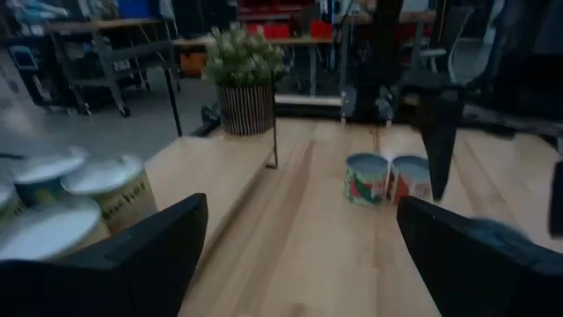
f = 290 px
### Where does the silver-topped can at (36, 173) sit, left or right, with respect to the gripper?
left

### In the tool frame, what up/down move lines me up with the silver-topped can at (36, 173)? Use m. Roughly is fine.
0.04 down

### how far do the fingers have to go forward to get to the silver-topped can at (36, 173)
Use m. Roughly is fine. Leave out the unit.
0.15

